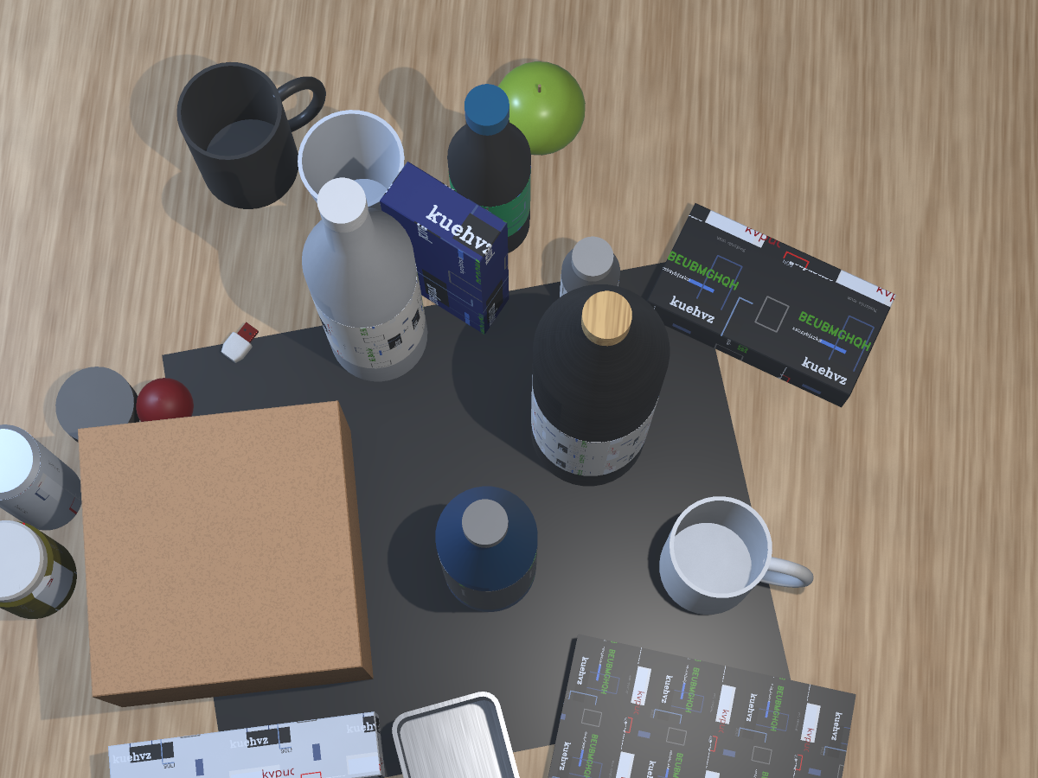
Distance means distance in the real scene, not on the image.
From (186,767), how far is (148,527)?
0.174 meters

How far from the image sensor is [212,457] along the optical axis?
1.276 metres

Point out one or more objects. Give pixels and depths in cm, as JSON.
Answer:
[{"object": "box", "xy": [452, 246], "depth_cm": 123.1}]

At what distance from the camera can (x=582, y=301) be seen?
1129mm

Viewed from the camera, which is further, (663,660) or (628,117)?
(628,117)

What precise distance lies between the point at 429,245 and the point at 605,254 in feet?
0.429

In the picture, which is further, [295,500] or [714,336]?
[714,336]

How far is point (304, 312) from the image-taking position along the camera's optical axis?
1406 mm

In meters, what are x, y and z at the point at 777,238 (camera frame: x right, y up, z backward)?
(0.203, 0.119, -1.421)

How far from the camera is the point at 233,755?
1284 millimetres

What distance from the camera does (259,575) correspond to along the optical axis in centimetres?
125.6

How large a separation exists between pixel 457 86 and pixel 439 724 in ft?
1.665

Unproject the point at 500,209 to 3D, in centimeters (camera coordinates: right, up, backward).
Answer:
(-1.4, 13.1, -131.4)

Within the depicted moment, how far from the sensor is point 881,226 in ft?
4.669

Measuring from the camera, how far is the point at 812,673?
133.8 centimetres

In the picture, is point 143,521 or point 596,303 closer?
point 596,303

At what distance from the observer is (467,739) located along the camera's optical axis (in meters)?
1.323

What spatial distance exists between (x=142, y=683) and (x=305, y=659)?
11.3cm
